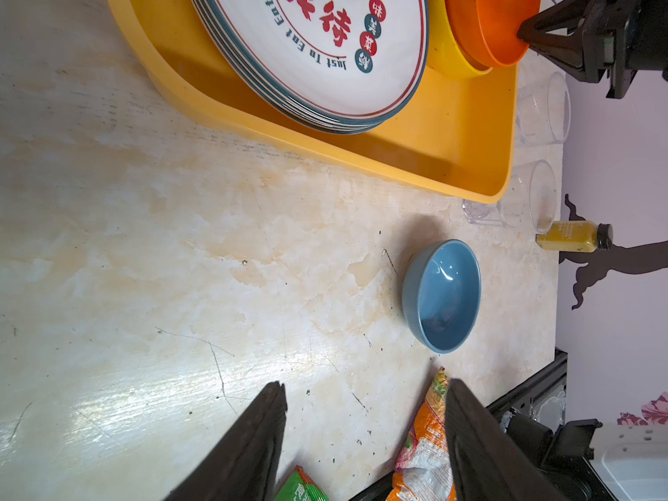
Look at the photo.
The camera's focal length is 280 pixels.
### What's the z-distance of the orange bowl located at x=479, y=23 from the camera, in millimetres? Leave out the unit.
237

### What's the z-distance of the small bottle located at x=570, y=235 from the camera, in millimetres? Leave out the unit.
505

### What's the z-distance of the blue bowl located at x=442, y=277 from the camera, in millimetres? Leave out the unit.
351

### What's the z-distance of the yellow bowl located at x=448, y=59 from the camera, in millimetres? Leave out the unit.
277

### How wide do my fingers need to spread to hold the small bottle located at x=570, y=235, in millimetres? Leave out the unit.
52

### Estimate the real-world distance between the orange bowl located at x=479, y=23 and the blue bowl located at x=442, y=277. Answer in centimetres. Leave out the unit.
24

